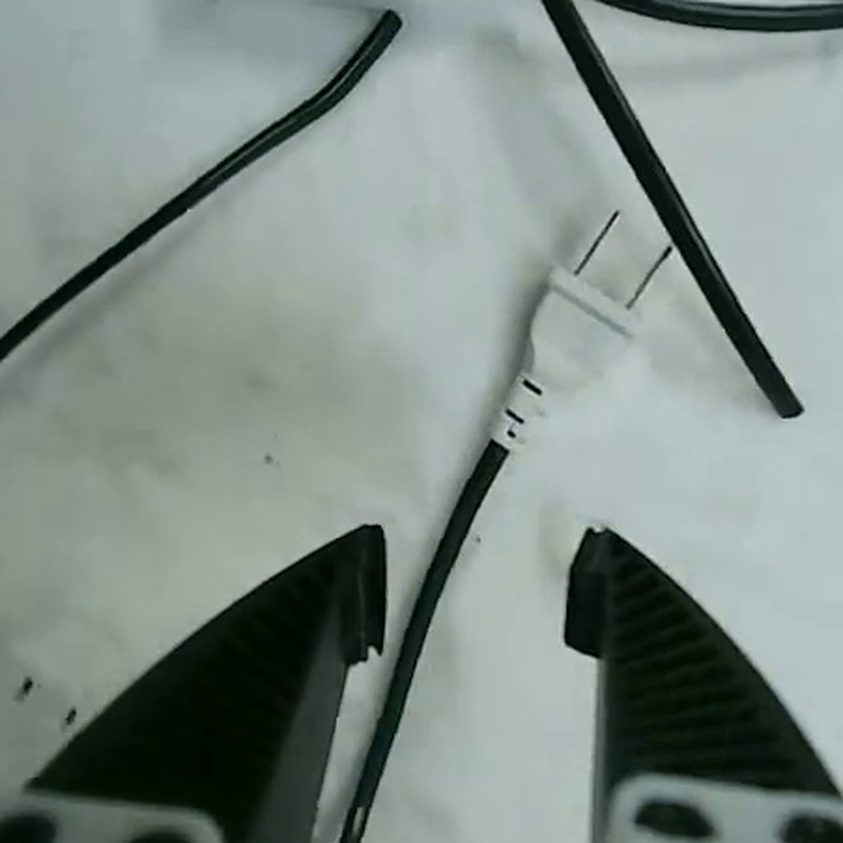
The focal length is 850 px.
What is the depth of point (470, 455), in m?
0.187
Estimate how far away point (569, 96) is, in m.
0.173
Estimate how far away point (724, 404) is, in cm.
17.9
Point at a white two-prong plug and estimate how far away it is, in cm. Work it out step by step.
Location: (582, 331)
Edges: (533, 318), (620, 355)
Apparent size = √((620 − 533)² + (355 − 318)²) = 95 px
True size ≈ 2.0 cm
Depth = focal length × true size / apparent size = 850 × 2.0 / 95 = 17.9 cm
